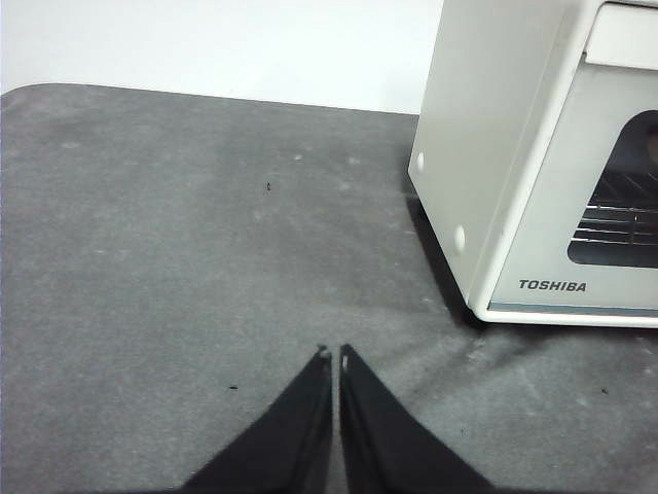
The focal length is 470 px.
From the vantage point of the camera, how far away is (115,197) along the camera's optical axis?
42.4 centimetres

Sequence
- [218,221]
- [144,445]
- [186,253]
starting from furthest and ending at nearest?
[218,221]
[186,253]
[144,445]

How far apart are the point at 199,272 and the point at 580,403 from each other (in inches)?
10.30

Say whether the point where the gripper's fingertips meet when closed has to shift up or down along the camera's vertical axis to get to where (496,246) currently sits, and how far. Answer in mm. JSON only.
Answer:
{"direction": "up", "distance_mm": 30}

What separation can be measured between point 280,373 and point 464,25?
258 mm

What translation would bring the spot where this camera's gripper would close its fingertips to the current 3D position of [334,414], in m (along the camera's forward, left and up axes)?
(0.082, 0.002, -0.043)

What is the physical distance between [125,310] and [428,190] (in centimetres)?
24.3

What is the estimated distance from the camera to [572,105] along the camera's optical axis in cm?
21.0

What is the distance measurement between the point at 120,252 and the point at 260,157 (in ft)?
0.719

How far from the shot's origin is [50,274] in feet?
1.061

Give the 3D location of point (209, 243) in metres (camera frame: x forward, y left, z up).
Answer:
(0.376, 0.103, 0.003)

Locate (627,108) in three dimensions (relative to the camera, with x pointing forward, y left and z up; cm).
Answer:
(21.5, -13.3, 6.4)

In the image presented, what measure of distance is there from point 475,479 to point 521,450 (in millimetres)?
204

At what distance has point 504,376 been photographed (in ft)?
0.935

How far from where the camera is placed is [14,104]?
595 millimetres

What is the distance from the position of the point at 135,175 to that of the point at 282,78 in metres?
0.319

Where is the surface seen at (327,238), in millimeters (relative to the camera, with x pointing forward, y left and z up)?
(399, 8, 8)

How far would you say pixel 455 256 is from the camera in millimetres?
313

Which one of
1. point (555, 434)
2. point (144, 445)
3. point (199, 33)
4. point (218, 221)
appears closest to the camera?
point (144, 445)

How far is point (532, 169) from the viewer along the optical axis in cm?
22.6

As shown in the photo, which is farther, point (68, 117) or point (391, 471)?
point (68, 117)

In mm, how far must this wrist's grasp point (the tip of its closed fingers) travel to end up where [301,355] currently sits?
165

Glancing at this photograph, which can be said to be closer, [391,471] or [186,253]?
[391,471]

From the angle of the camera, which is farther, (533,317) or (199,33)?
(199,33)

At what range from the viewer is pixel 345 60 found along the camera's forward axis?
687mm

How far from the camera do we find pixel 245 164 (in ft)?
1.679

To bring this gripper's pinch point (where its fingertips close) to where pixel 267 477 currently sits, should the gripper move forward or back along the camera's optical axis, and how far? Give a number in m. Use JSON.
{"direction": "back", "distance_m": 0.055}
